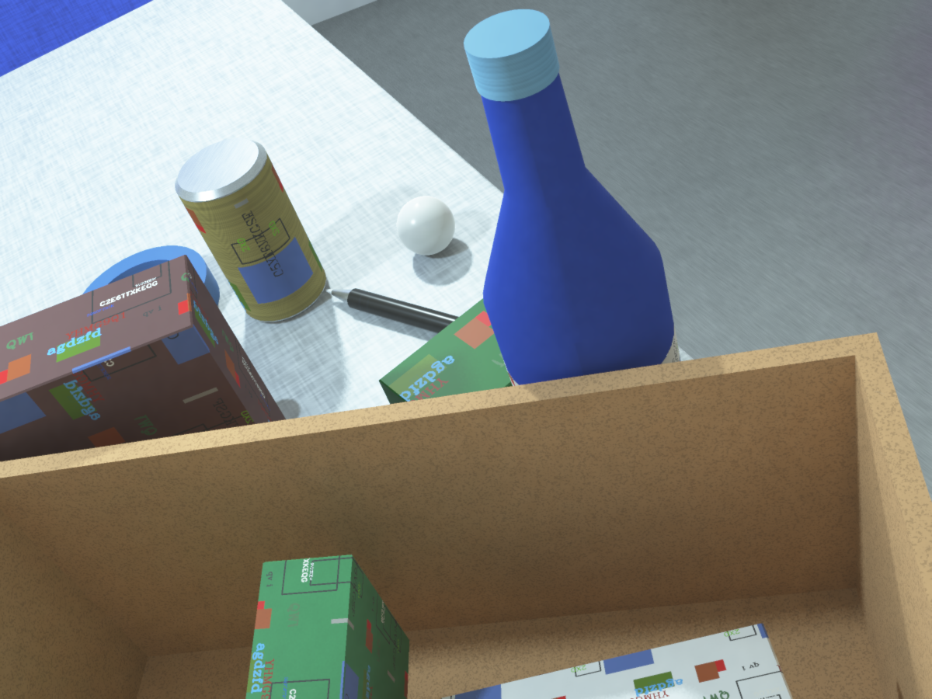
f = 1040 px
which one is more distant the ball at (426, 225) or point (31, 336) The ball at (426, 225).
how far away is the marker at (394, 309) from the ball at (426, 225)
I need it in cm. ~6.7cm.
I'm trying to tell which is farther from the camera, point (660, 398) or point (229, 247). Point (229, 247).
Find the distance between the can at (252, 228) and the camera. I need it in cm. ~69.8cm.
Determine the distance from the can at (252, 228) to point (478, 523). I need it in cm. ~31.3cm.
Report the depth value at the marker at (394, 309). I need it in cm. ~71.6cm.
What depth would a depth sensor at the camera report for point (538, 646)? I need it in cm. ~52.5cm.
